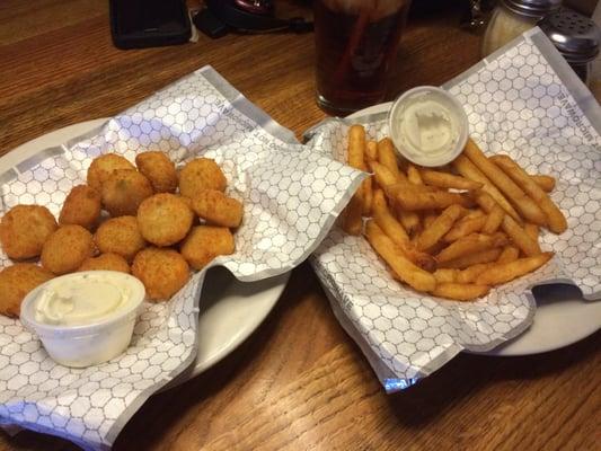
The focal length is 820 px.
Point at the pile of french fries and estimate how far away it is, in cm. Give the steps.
Pixel: (450, 218)
Edges: (355, 195), (563, 231)
Size in the image = sqrt((563 - 355)**2 + (231 - 195)**2) = 211 px
Real size ~ 13.8 cm
Distance from the camera = focal length * real size / size in the image = 820 * 13.8 / 211 = 53.6 cm
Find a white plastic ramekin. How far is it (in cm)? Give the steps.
Pixel: (89, 334)
Edges: (40, 337), (137, 316)
Size in the image = sqrt((137 - 40)**2 + (337 - 316)**2) = 99 px
Real size ~ 5.4 cm
Distance from the camera = focal length * real size / size in the image = 820 * 5.4 / 99 = 44.7 cm
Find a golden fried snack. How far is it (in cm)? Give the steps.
Pixel: (160, 272)
Edges: (135, 256), (183, 285)
Size in the image = sqrt((183 - 135)**2 + (285 - 256)**2) = 56 px
Real size ~ 3.4 cm
Distance from the camera = focal length * real size / size in the image = 820 * 3.4 / 56 = 49.8 cm
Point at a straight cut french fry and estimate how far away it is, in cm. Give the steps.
Pixel: (505, 185)
Edges: (466, 144), (544, 224)
Size in the image = sqrt((544 - 466)**2 + (224 - 144)**2) = 112 px
Real size ~ 7.6 cm
Distance from the camera = focal length * real size / size in the image = 820 * 7.6 / 112 = 55.6 cm
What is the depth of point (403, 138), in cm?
58.5
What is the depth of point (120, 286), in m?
0.474
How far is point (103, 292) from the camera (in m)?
0.469
